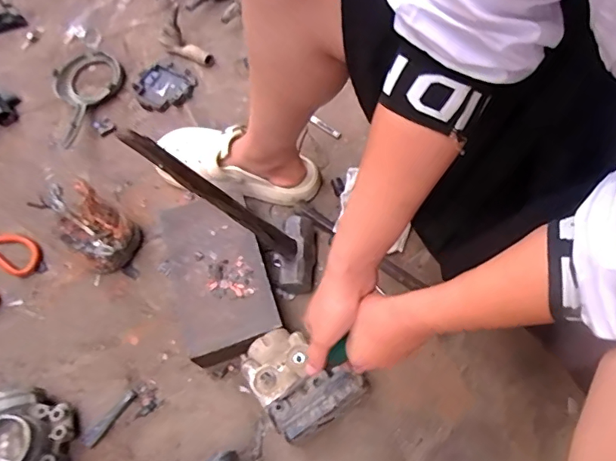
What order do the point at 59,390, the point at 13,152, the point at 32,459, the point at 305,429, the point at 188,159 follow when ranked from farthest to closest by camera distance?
the point at 13,152 > the point at 188,159 > the point at 59,390 > the point at 32,459 > the point at 305,429

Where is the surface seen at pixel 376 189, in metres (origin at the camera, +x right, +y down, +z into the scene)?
(0.060, -0.035, 0.412)

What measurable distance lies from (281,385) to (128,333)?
25.9 cm

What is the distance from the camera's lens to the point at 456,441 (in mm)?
595

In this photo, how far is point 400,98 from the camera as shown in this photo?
0.365 m

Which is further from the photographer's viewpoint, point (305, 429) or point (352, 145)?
point (352, 145)

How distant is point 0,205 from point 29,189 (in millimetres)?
46

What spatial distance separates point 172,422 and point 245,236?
0.256 metres

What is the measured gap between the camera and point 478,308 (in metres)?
0.352

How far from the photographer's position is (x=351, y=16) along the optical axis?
37.8cm

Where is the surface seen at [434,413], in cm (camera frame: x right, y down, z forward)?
(16.6, 24.0, 61.3)

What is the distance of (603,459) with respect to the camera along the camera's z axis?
21.3 centimetres

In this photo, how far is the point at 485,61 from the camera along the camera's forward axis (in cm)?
31.7

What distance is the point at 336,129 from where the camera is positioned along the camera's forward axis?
0.839 metres

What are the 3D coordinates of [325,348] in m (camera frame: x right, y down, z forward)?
(0.020, 0.114, 0.474)

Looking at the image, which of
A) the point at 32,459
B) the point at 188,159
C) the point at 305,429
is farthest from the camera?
the point at 188,159

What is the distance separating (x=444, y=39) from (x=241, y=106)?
62.3cm

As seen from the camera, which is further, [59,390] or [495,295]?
[59,390]

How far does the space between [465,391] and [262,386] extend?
265mm

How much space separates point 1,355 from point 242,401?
1.086 feet

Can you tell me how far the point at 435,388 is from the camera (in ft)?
2.050

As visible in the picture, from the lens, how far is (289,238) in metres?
0.693

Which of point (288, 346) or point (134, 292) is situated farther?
point (134, 292)
